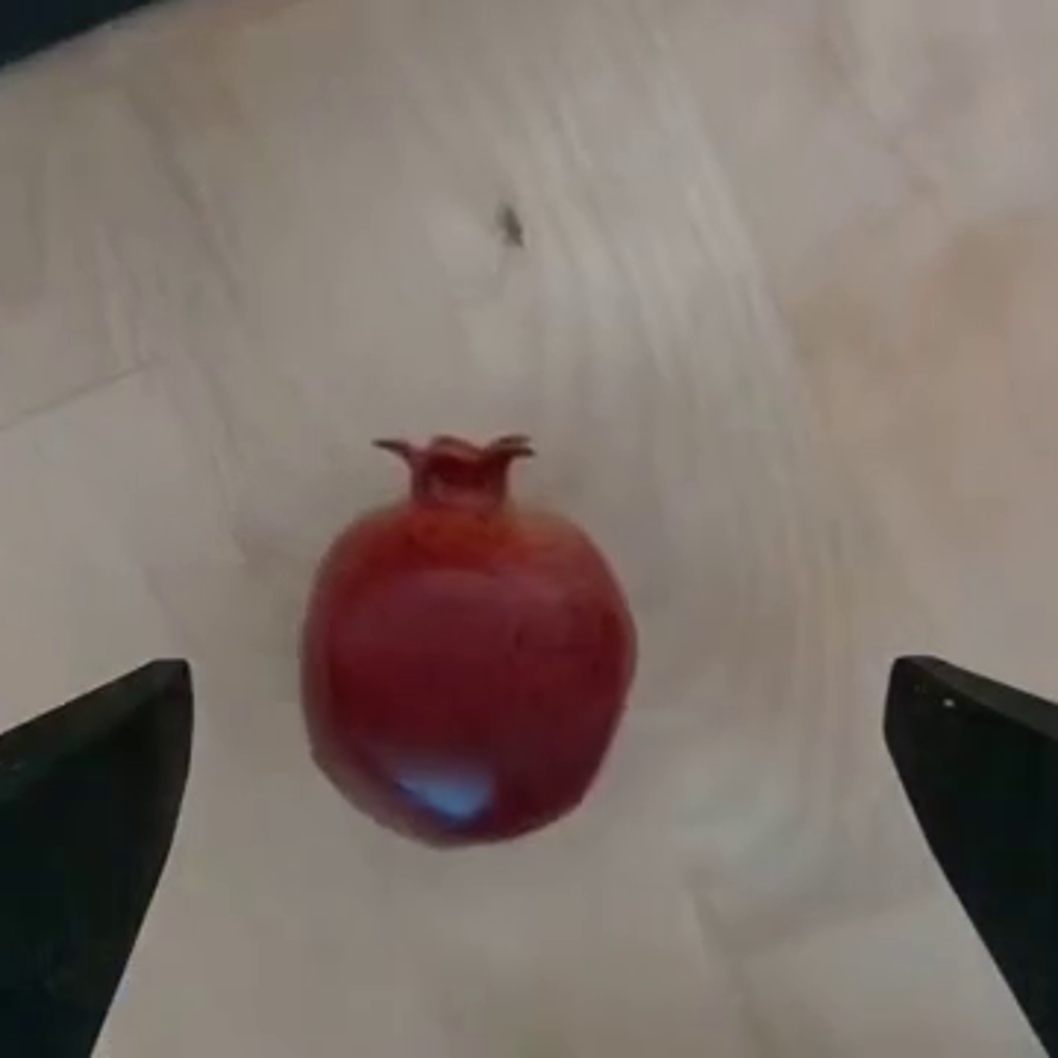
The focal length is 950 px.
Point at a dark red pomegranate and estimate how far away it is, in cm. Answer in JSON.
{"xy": [468, 642], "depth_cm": 11.3}
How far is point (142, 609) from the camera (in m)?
0.154
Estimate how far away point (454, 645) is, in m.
0.113
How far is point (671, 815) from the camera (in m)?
0.156
